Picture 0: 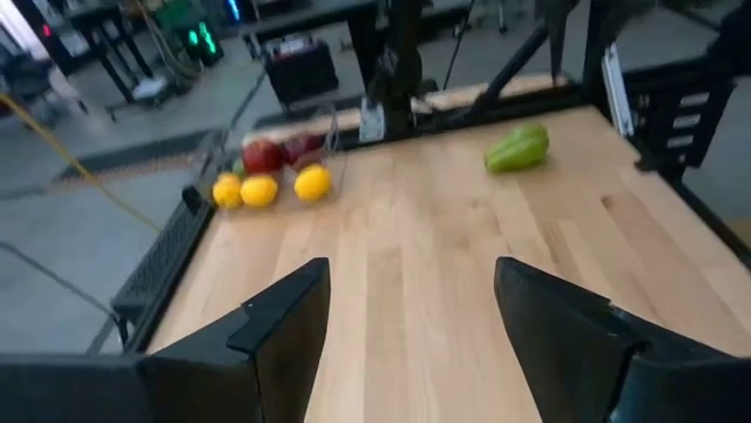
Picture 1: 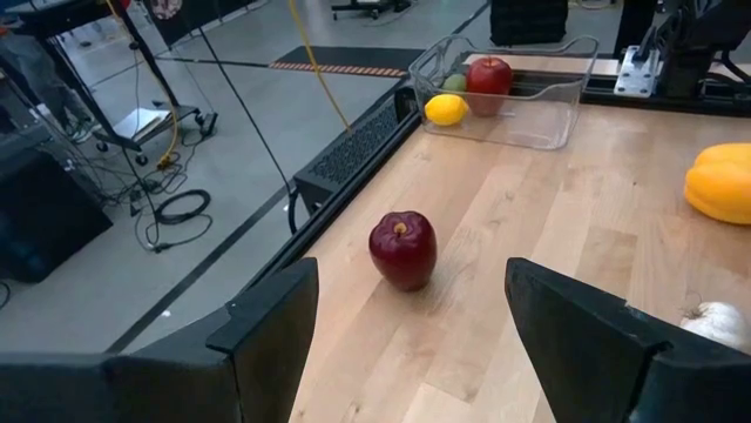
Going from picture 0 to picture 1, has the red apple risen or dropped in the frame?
dropped
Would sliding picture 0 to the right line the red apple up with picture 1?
yes
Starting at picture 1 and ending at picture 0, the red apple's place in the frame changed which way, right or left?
left
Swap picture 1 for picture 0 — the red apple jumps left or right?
left
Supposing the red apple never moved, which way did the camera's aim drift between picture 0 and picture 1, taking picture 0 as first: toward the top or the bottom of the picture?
the top
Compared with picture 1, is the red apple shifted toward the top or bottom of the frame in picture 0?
top
